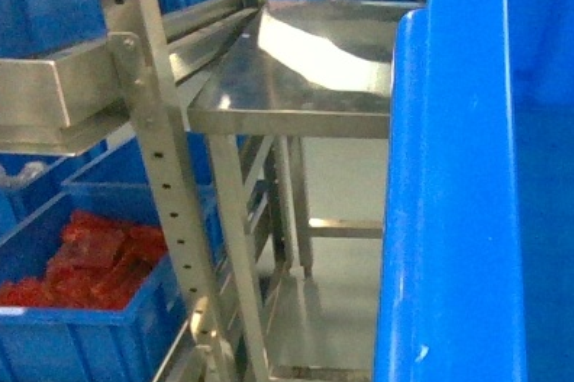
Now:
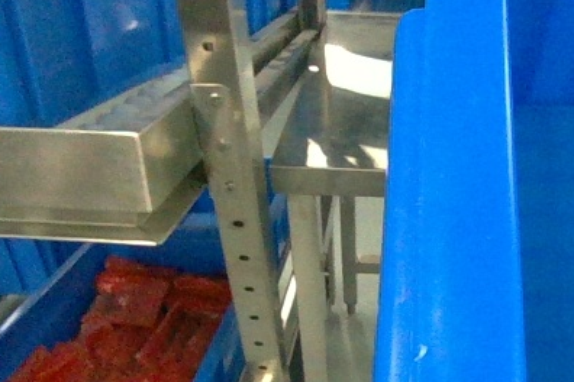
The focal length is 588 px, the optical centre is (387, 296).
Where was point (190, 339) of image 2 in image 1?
[140, 278]
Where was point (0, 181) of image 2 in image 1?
out of view
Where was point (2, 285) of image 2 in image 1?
out of view
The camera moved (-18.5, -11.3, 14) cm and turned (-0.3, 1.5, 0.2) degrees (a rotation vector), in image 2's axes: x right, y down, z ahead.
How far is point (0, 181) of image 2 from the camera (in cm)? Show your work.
Same point in image 1: out of view, so can't triangulate
Depth ≈ 46.8 cm
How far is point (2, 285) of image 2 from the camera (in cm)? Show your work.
Same point in image 1: out of view, so can't triangulate
Depth ≈ 116.9 cm
